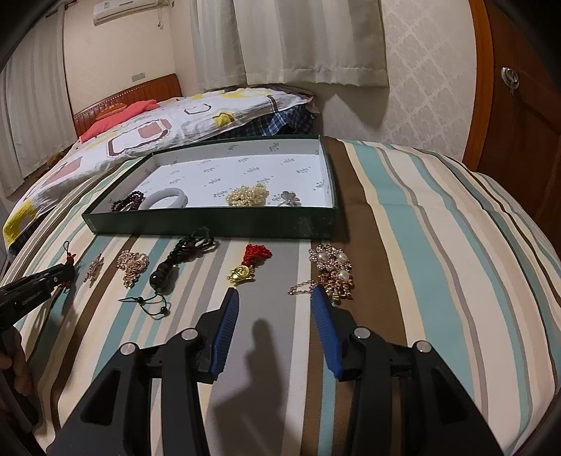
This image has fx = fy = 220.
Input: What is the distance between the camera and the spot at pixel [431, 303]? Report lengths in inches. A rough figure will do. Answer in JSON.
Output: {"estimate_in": 5}
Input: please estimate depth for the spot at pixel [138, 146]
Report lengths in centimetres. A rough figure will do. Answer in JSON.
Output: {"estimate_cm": 58}
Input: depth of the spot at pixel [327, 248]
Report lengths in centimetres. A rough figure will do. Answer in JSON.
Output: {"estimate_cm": 17}
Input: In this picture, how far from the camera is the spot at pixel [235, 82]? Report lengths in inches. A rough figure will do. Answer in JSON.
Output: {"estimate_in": 43}
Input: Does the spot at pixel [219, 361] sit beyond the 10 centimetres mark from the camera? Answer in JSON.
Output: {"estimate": false}
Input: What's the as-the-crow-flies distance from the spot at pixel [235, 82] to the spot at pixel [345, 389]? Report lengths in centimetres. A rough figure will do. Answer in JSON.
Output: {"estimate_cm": 152}
